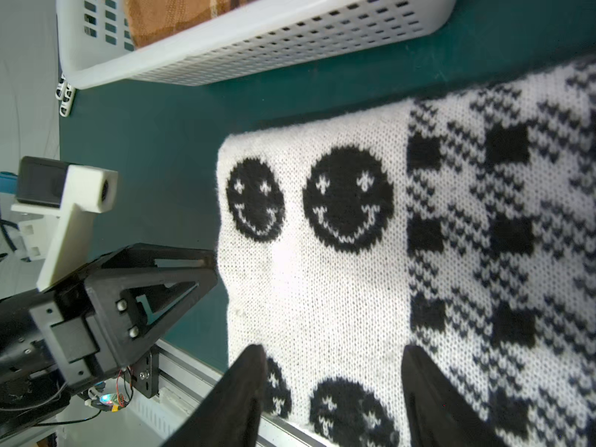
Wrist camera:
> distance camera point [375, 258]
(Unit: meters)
0.159 m
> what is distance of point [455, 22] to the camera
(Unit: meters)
0.160 m
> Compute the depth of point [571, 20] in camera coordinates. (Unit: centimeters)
12.9 cm
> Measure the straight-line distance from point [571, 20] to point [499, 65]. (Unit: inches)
1.5 in
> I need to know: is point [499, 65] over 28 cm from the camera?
Nope
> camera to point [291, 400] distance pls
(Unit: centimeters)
19.9 cm
